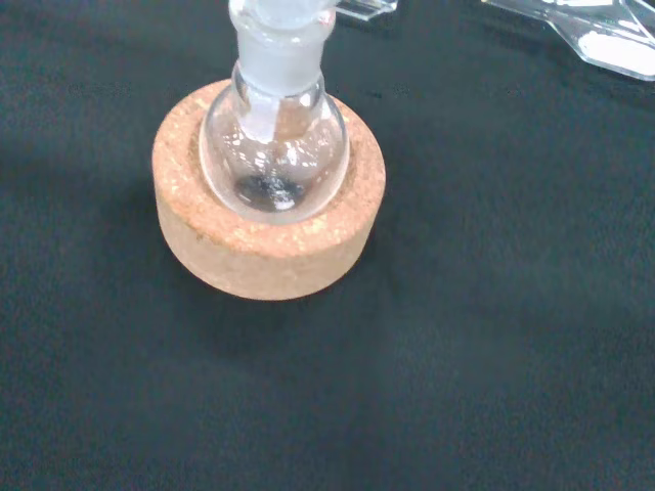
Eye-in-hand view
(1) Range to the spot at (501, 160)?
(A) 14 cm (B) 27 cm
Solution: B
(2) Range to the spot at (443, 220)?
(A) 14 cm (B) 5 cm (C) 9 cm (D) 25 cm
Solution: D
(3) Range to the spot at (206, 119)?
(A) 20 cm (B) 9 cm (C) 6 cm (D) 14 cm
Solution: A
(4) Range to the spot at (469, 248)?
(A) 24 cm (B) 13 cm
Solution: A
